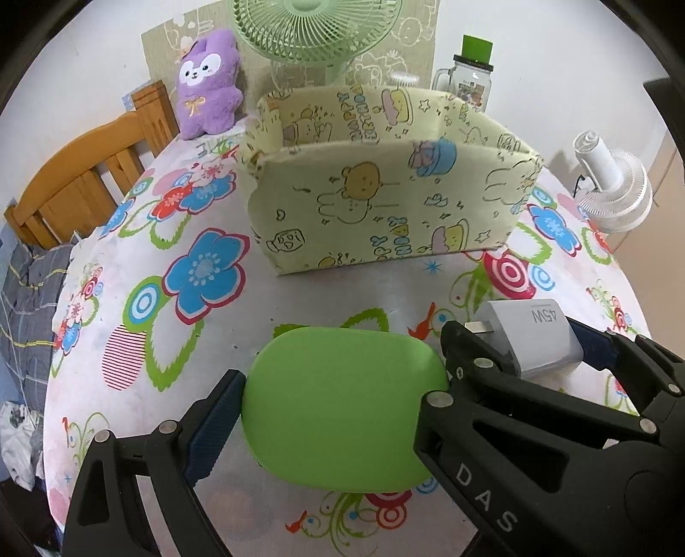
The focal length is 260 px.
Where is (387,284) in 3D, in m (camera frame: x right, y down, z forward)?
(0.030, -0.011, 0.186)

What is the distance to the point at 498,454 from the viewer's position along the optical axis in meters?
0.046

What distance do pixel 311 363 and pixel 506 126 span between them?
0.723m

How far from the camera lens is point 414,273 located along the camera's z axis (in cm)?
19.1

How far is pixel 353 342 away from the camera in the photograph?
0.372 feet

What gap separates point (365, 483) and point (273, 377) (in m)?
0.059

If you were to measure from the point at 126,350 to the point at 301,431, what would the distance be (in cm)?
17.3

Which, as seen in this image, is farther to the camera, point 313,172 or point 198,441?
point 313,172

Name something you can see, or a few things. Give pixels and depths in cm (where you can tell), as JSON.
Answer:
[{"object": "white fan", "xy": [612, 184]}, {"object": "yellow cartoon-print box", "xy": [385, 201], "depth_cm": 13.8}, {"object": "tablecloth", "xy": [201, 342], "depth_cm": 16.3}, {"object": "green case", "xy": [342, 406], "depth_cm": 9.9}, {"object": "green fan", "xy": [317, 30]}, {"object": "green lid", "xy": [477, 50]}]

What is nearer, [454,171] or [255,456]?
[255,456]

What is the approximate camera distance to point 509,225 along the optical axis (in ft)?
0.567

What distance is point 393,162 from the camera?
0.378ft

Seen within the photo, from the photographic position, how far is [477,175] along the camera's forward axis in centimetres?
12.8

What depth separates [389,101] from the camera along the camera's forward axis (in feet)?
0.668

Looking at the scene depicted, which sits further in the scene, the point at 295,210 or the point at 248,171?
the point at 295,210

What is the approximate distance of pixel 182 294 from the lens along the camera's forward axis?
0.184 meters

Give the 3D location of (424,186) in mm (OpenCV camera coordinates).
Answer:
(43, -63, 132)

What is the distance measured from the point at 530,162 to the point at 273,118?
8.30 inches
